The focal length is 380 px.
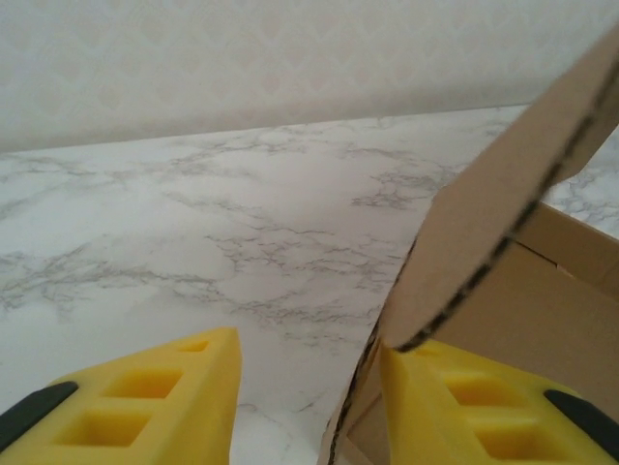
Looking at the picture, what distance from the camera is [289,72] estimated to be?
0.477 metres

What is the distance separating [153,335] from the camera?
0.935 ft

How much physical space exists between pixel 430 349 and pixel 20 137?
0.523 m

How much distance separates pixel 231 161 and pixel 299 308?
0.704 ft

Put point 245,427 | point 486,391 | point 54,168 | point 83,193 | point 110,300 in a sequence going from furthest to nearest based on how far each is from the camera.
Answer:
point 54,168
point 83,193
point 110,300
point 245,427
point 486,391

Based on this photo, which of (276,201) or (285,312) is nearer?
(285,312)

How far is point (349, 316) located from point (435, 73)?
409mm

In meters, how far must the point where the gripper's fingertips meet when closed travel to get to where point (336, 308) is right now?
0.219

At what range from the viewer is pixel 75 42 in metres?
0.385

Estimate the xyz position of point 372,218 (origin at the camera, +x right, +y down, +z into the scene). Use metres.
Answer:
(0.066, -0.013, 0.390)

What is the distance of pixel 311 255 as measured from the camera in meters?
0.350

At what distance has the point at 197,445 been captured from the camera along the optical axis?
0.064m

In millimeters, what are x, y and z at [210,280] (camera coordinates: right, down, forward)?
(-84, 42, 323)

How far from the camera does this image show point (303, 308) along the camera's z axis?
309 millimetres

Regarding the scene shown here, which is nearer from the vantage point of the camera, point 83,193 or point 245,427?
point 245,427

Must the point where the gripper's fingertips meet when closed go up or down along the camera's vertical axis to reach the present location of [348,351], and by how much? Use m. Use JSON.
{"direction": "down", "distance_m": 0.061}

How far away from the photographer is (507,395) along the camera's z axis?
0.064 metres

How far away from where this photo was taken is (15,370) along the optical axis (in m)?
0.260

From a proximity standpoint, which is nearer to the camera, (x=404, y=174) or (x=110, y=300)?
(x=110, y=300)

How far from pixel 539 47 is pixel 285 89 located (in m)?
0.399

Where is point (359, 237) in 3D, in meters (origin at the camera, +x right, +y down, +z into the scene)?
(0.050, 0.007, 0.369)

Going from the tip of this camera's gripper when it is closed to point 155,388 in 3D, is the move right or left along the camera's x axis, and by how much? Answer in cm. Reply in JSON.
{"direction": "left", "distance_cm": 3.1}

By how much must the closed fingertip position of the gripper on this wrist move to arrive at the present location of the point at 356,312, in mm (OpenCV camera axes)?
(38, 37, 215)

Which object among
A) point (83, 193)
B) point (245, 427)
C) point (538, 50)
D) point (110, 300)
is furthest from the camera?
point (538, 50)

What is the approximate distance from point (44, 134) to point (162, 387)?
0.485 metres

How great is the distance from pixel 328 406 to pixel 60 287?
236 millimetres

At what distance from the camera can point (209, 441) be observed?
0.070 metres
